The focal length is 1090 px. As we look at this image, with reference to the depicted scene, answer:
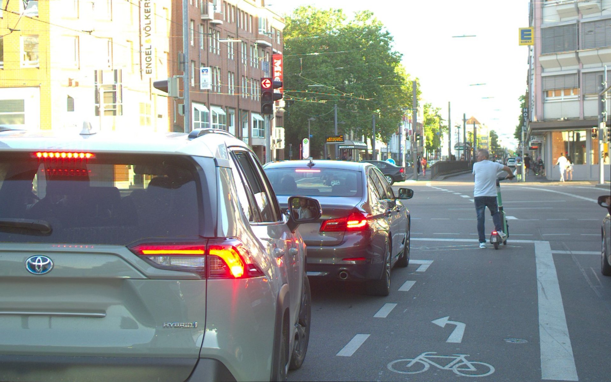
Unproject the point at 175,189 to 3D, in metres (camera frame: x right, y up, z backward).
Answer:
(-0.54, -0.01, -4.57)

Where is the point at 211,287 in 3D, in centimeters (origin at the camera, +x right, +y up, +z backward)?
(-37, -40, -434)

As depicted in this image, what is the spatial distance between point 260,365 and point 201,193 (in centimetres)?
75

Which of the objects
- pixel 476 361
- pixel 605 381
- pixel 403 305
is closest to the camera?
pixel 605 381

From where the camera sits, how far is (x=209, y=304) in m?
4.30

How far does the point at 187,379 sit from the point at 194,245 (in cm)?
52

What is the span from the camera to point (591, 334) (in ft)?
31.8

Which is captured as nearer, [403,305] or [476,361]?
[476,361]

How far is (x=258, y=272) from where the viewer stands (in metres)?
4.56

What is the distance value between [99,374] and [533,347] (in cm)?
560

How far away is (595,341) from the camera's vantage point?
30.9 feet

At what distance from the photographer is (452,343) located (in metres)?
9.18

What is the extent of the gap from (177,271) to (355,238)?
677 cm

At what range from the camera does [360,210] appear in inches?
437

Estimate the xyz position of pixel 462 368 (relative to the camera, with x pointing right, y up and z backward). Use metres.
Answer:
(1.17, -1.33, -8.02)

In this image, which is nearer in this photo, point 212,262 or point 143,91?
point 212,262

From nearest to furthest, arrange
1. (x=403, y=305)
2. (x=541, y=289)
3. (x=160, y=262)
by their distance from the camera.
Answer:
(x=160, y=262) → (x=403, y=305) → (x=541, y=289)

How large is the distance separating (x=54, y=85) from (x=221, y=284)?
222 feet

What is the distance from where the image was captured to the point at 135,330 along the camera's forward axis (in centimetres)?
427

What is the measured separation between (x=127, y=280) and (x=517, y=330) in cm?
628

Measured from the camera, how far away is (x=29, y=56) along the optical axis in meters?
70.0

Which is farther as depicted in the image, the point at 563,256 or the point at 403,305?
the point at 563,256

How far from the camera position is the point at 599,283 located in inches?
531
